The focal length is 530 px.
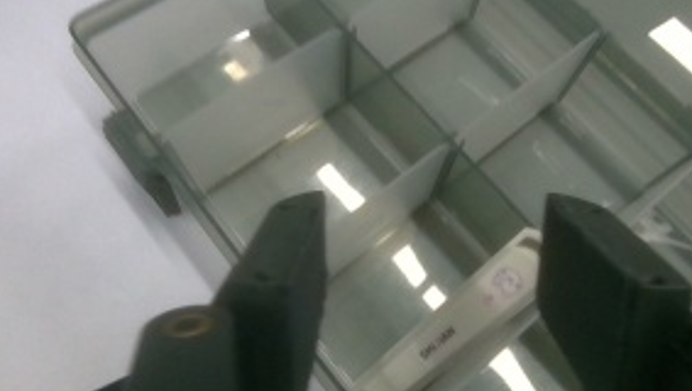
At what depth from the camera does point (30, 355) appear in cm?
16.2

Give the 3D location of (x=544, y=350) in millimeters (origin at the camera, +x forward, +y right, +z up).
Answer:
(162, 62, -49)

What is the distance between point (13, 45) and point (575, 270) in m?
0.209

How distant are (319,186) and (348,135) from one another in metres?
0.022

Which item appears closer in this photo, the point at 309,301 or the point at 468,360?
the point at 309,301

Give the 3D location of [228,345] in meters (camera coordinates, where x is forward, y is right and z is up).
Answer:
(0.062, -0.013, -0.017)

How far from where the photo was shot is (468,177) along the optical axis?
146 mm

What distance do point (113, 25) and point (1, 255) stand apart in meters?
0.080

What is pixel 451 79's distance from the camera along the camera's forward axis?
0.648 ft

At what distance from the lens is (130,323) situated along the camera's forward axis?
0.166m

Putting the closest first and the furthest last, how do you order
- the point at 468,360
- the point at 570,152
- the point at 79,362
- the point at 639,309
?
the point at 639,309 < the point at 468,360 < the point at 79,362 < the point at 570,152

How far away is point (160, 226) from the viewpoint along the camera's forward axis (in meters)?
0.177

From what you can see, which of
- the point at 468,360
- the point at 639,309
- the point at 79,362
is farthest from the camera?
the point at 79,362

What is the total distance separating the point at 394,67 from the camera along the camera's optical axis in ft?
0.653

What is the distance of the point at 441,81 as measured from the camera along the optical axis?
0.197m

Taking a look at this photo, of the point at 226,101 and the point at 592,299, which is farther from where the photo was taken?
the point at 226,101

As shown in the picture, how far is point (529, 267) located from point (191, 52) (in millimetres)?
137

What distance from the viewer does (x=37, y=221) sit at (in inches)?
6.99

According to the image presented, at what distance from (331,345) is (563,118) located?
11.6 centimetres

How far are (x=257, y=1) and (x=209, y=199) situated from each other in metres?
0.074

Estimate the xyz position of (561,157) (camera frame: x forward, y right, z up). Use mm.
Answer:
(186, 78, 14)

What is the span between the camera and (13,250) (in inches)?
6.85

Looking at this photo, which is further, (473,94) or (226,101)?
(473,94)
